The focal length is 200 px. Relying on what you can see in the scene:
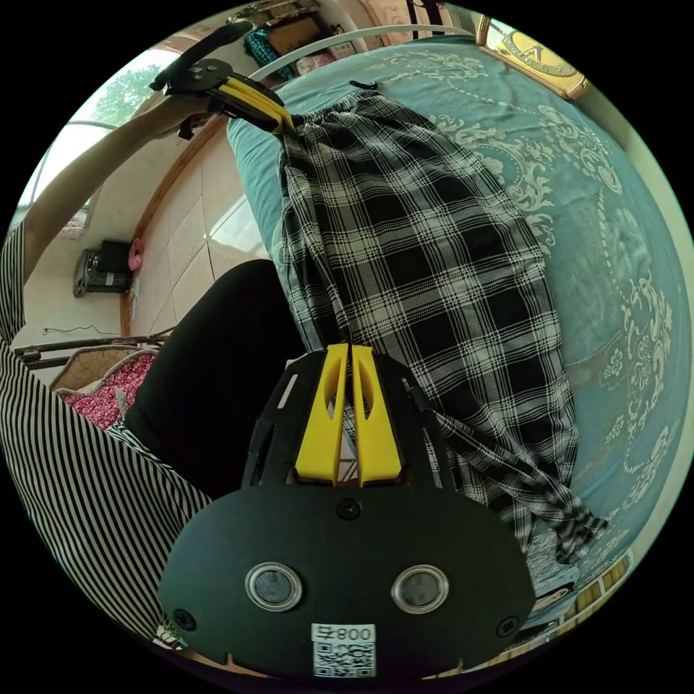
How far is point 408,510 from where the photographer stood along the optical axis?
0.142 feet

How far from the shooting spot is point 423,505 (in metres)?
0.04

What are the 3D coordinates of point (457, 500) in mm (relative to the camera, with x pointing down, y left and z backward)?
(43, -33, -45)

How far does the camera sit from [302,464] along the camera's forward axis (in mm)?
60

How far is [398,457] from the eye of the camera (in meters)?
0.06

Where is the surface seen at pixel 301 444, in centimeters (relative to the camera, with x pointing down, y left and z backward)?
(3.2, 1.5, -6.6)

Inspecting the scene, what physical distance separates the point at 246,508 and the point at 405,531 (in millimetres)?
42

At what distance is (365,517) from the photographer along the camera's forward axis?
4.2 centimetres

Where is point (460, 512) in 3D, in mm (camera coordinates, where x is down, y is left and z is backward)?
(45, -33, -41)

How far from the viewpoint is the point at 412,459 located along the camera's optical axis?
0.203 feet

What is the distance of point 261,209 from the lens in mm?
227

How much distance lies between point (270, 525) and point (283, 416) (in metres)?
0.04

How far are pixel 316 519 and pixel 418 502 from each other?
2.8 cm

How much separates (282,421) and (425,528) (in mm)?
60

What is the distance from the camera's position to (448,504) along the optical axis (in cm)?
4.4

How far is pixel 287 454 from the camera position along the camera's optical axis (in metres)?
0.06

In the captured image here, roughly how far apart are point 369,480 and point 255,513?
0.04 metres
